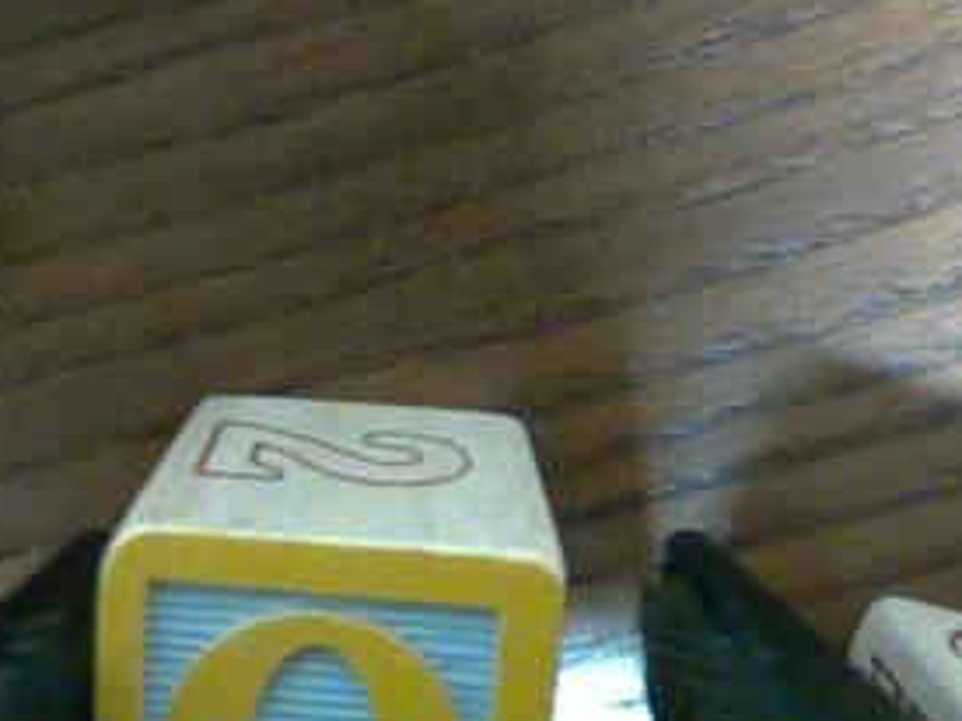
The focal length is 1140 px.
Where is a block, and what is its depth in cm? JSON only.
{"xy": [334, 565], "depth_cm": 7.0}
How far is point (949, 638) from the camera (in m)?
0.093
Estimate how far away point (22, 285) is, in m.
0.100
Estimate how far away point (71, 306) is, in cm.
10.1
